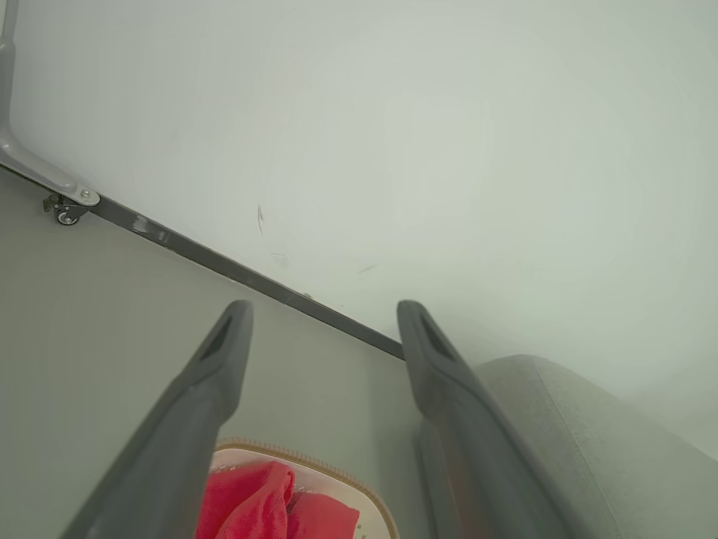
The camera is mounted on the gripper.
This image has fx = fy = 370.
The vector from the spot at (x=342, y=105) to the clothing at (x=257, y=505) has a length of 0.580 meters.
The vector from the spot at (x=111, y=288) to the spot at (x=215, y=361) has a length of 0.648 meters.
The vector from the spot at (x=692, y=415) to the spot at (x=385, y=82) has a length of 1.538 meters.
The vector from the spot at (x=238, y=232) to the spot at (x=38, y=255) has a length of 0.340 meters.
